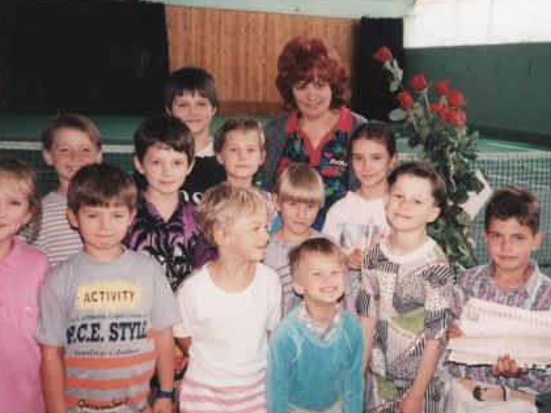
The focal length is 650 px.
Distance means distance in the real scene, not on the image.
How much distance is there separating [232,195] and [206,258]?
37cm

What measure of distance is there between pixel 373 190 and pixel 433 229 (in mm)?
647

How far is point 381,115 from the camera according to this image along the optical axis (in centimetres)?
2464

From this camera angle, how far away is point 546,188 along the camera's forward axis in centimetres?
1175

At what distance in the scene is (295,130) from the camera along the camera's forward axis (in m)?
3.99

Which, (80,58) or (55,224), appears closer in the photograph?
(55,224)

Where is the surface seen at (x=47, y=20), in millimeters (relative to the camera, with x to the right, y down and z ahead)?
(-7336, -6043, 21571)

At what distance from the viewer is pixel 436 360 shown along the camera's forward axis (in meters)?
2.76

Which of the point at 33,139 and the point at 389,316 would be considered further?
the point at 33,139

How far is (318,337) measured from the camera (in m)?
2.64

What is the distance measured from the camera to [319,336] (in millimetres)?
2638

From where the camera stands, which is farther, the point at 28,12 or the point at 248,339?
the point at 28,12

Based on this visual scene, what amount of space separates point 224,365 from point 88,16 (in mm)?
21202

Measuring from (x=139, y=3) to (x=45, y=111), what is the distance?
4789 millimetres

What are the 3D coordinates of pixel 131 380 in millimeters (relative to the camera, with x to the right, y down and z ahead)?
(-572, 699, 2648)

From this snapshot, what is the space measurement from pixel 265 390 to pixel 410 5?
78.8ft

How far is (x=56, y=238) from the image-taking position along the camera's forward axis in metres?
3.21

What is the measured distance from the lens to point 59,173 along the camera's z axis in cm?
349

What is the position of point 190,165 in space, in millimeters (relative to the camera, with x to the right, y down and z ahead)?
(-413, -202, 3208)

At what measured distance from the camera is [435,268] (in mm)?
2765

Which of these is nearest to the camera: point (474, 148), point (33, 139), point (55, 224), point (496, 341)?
point (496, 341)

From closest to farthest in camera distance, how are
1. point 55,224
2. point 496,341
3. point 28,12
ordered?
1. point 496,341
2. point 55,224
3. point 28,12

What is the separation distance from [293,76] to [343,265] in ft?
5.24
